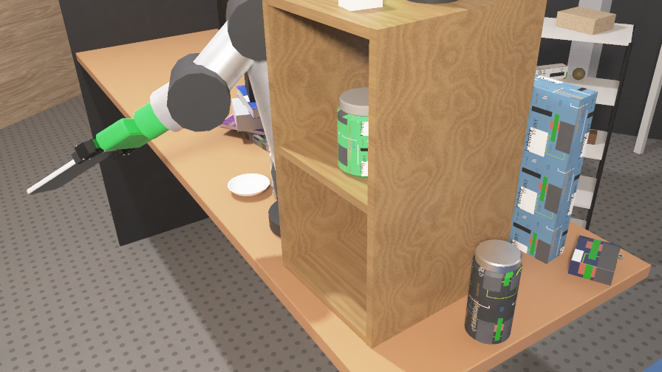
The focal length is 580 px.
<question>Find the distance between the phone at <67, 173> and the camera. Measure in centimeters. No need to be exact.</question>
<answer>101</answer>
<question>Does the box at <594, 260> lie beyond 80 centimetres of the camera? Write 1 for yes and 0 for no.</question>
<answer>1</answer>
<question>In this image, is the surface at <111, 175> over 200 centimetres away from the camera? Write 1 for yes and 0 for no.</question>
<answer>1</answer>
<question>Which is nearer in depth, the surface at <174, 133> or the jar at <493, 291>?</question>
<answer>jar at <493, 291></answer>
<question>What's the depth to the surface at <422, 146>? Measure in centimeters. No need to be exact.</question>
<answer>75</answer>
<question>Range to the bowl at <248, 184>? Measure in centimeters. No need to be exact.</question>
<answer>129</answer>
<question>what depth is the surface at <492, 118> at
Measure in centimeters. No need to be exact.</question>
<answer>81</answer>
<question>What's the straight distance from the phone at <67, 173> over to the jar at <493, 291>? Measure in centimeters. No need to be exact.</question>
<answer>73</answer>
